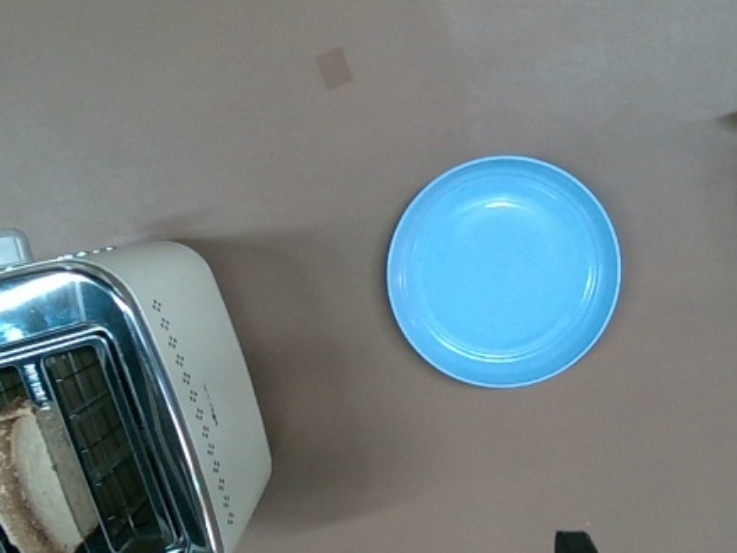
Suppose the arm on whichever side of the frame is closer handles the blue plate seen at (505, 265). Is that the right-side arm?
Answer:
yes
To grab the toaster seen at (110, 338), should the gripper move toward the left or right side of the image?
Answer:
left
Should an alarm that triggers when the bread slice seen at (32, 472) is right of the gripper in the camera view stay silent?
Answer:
yes
